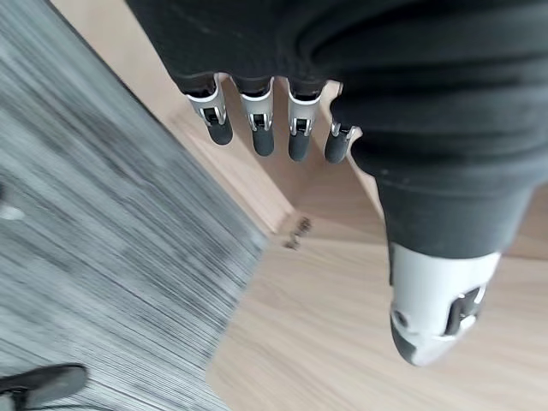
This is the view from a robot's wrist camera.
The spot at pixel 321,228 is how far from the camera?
68.1 centimeters
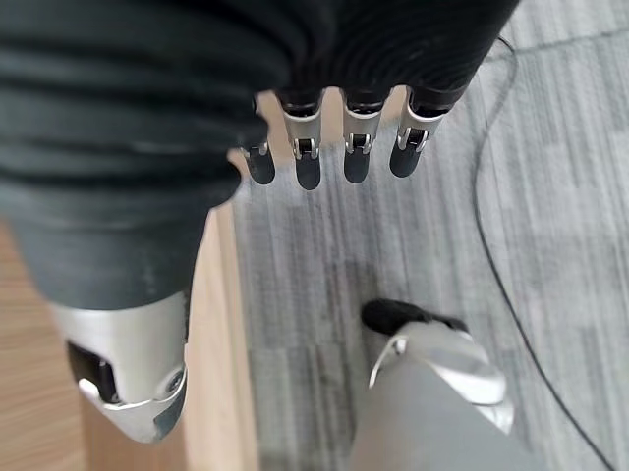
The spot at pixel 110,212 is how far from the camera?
4.5 centimeters
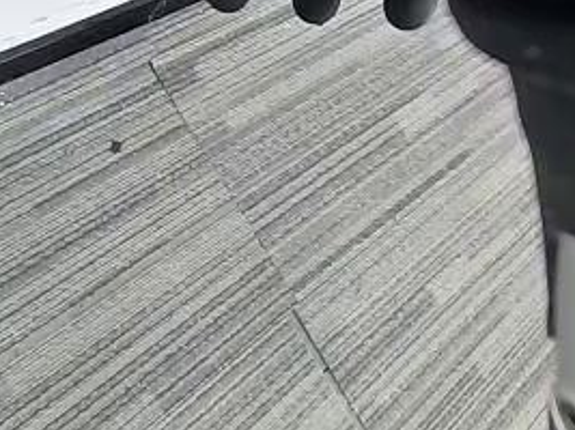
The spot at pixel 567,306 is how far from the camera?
7.9 centimeters
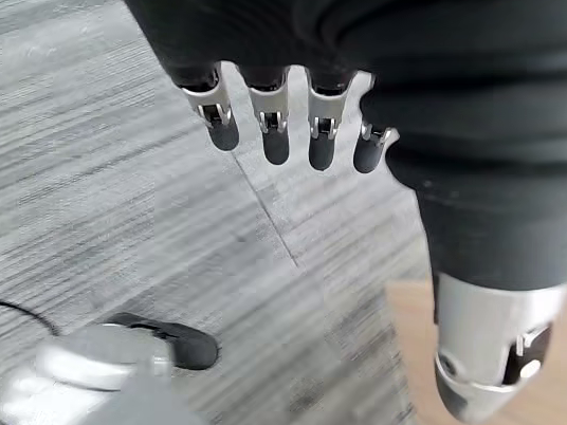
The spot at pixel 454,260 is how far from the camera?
6.6 centimeters
